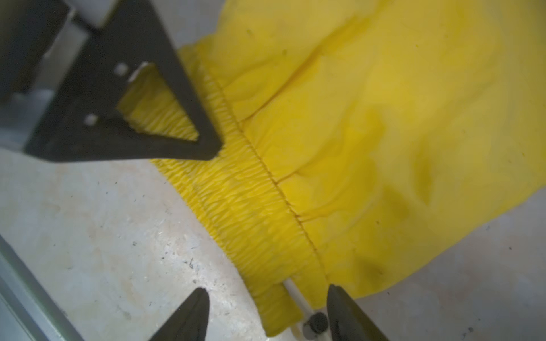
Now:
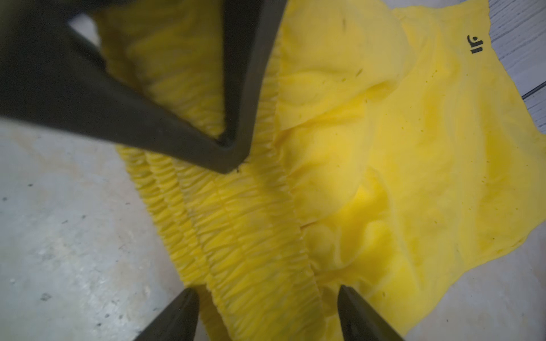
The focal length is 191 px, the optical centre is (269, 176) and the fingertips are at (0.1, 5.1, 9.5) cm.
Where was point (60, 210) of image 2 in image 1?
[131, 194]
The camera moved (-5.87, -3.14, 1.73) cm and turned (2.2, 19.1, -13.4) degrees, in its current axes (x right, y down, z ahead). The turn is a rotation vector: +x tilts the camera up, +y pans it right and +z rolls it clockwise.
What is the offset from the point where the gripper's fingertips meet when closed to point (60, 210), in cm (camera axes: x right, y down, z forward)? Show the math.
Same point in image 1: (131, 194)
Lens distortion: small
Corrected for the turn = (131, 194) rotated by (-2.2, -19.1, 13.4) degrees = (-5, 155)
Shift in x = -5 − 60 = -65 px
Pixels from centre = -5 − 269 = -274 px
Depth = (focal length × move right − pixels from centre × move ahead) / shift = (191 × (-5.87) − (-274) × 1.73) / (-65) = (-1121.17 − (-474.02)) / (-65) = -647.15 / (-65) = 10.0 cm
Right of the camera ≈ -11.0 cm
Down from the camera ≈ 1.6 cm
Offset = (right, down, depth) − fingertips = (-11.0, 1.6, 10.0) − (0.1, 5.1, 9.5) = (-11.1, -3.5, 0.5) cm
Between the fingers? no
